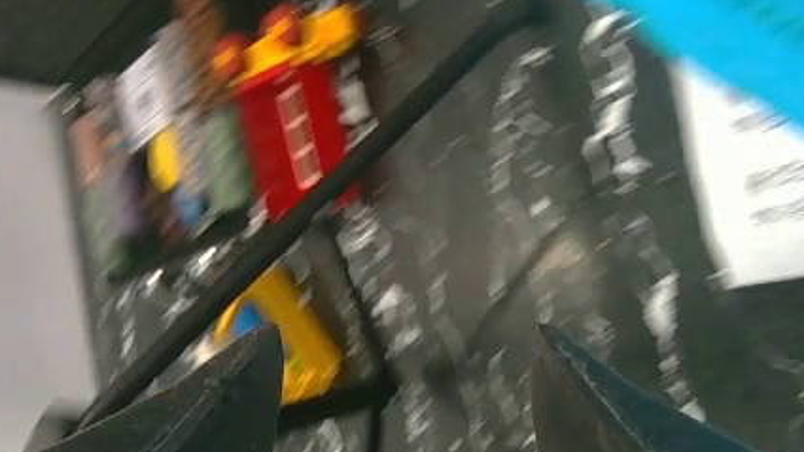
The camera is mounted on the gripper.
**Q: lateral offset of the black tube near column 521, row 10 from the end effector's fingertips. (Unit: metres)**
0.059 metres right.

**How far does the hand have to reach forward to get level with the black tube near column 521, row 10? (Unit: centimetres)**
~26.9 centimetres.

